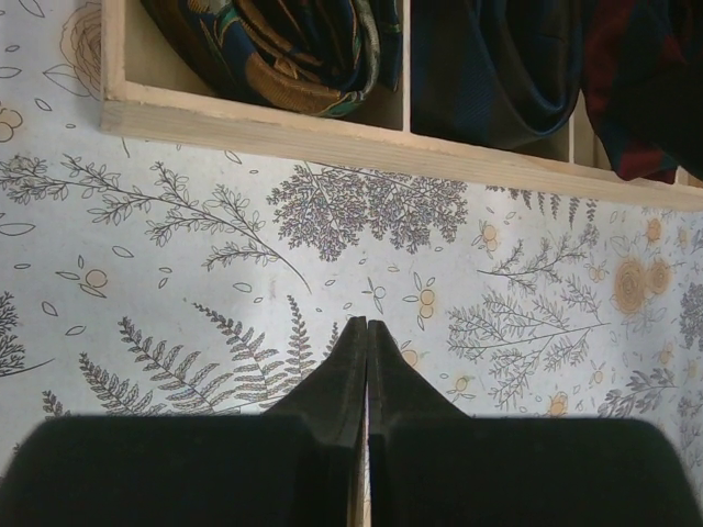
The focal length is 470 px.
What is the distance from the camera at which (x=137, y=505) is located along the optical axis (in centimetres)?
3.1

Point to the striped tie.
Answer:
(623, 66)

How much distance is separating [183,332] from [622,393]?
0.324m

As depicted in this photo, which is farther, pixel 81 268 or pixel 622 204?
pixel 622 204

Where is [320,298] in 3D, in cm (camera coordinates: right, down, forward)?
(-1.5, 1.7, 23.6)

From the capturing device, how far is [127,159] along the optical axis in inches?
7.78

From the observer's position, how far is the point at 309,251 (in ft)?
0.766

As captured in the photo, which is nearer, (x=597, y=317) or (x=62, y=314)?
(x=62, y=314)

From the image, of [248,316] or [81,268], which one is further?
[248,316]

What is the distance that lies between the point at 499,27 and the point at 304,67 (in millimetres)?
88

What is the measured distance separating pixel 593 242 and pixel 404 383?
298mm

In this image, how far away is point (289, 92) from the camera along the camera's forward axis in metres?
0.160

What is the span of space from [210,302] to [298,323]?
0.043m

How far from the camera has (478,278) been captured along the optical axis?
28.4 cm

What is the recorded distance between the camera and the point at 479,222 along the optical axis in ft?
0.933

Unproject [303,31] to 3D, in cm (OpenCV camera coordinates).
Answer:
(-1.7, -8.6, 17.6)

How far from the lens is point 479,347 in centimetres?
28.4

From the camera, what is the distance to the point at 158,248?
203 mm
